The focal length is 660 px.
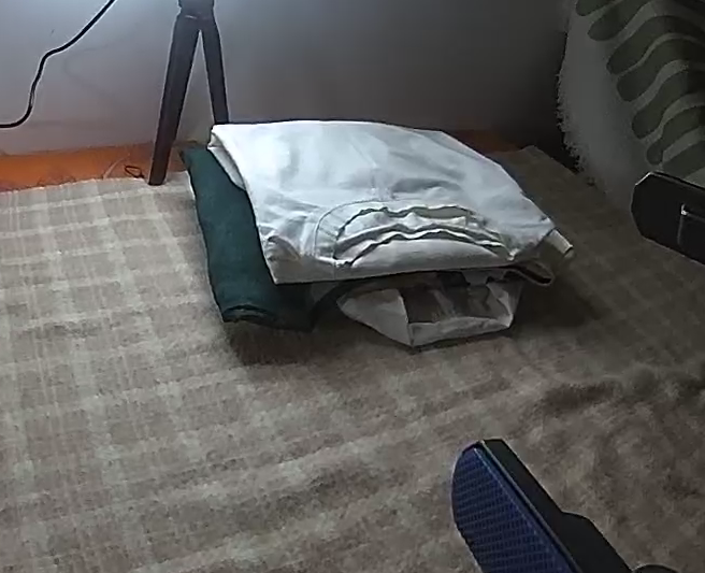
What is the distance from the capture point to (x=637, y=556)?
35.8 cm

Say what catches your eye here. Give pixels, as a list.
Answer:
- cable [77, 37]

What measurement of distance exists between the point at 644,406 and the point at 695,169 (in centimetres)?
41.9

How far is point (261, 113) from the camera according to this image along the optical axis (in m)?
0.708

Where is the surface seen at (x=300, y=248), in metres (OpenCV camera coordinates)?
(-0.034, -0.024, 0.430)

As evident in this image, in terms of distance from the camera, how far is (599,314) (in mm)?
573

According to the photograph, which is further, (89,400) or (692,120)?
(692,120)

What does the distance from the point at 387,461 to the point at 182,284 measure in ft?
0.653

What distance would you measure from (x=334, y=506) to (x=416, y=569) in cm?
5.7

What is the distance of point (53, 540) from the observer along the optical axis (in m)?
0.282

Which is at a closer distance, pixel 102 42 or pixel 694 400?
pixel 694 400

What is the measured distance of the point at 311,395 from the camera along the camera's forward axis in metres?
0.409

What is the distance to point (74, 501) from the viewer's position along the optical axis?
0.999ft

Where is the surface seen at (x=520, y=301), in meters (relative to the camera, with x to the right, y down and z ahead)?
(0.145, 0.014, 0.554)

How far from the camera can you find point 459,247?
0.495 meters

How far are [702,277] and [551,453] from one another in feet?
1.316

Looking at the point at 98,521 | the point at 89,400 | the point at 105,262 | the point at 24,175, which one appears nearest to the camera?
the point at 98,521

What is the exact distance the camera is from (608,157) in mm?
827
